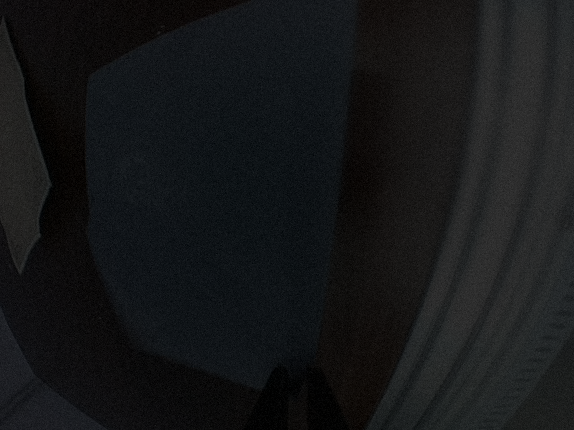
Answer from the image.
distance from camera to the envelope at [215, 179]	17.7 cm
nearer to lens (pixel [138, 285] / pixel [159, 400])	pixel [138, 285]
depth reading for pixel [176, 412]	29.9 cm
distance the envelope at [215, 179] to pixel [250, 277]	6.8 cm
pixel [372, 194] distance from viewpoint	15.8 cm
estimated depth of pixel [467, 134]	13.4 cm
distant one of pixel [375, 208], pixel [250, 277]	pixel [250, 277]
